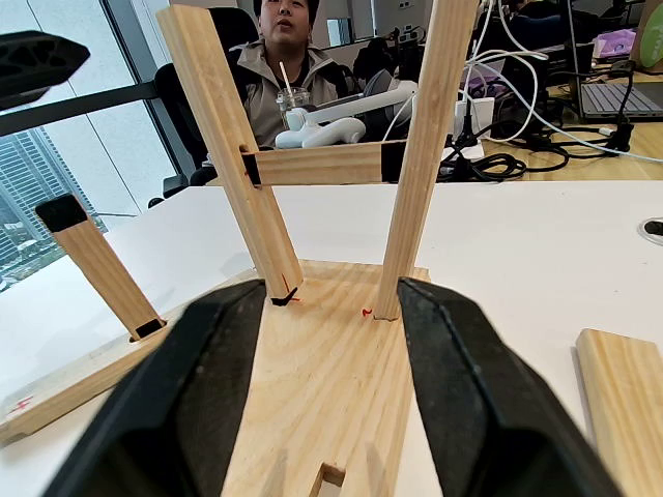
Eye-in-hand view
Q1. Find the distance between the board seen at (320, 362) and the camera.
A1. 0.206 meters, roughly.

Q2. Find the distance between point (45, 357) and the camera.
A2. 0.301 meters, roughly.

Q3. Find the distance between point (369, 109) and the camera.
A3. 0.663 meters, roughly.

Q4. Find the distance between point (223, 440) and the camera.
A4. 0.070 meters, roughly.

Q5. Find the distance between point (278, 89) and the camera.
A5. 1.057 meters, roughly.

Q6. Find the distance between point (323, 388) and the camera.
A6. 0.190 meters, roughly.

